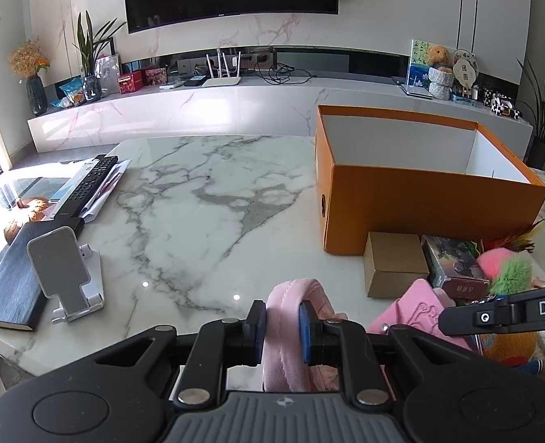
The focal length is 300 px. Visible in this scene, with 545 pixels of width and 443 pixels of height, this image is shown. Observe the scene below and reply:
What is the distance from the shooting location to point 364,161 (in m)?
0.505

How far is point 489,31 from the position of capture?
1156 millimetres

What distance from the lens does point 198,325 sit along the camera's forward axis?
289 mm

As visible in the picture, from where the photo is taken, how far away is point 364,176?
290 mm

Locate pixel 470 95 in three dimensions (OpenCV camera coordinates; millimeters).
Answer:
(1097, -727, 1337)

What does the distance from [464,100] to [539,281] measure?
59.50 inches

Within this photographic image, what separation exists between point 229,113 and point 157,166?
111.3 centimetres

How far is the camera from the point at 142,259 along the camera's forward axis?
36.4cm

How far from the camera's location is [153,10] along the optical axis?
1348mm

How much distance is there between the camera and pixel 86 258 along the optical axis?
1.165ft

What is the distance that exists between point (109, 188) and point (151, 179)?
0.081 meters

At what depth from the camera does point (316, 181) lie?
0.473m

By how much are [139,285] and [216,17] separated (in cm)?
158.9

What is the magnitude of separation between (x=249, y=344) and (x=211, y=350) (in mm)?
21

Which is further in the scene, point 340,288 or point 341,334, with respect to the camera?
point 340,288

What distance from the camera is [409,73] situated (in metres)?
1.463

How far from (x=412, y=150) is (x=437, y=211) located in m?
0.218

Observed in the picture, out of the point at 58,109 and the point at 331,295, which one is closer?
the point at 331,295

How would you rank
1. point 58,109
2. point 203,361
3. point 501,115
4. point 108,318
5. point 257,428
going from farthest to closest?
point 58,109 > point 501,115 > point 108,318 > point 203,361 > point 257,428

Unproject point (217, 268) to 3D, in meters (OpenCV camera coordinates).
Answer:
(-0.064, 0.055, 0.350)

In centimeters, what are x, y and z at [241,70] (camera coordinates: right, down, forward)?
(-18.6, -87.6, 160.5)

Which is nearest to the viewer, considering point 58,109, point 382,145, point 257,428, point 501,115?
point 257,428

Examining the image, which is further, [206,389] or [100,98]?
[100,98]
